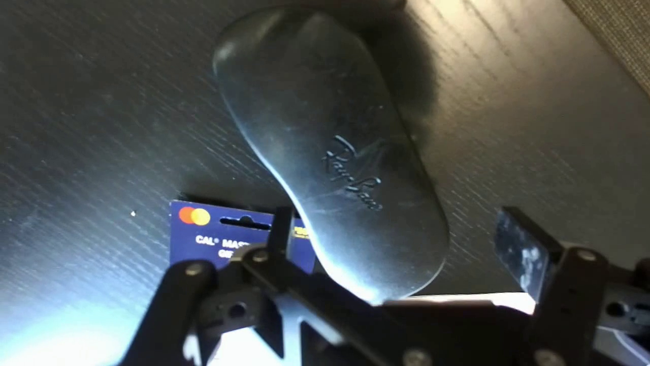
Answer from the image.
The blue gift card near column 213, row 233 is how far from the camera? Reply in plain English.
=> From the viewpoint of this photo, the blue gift card near column 213, row 233 is 0.236 m away.
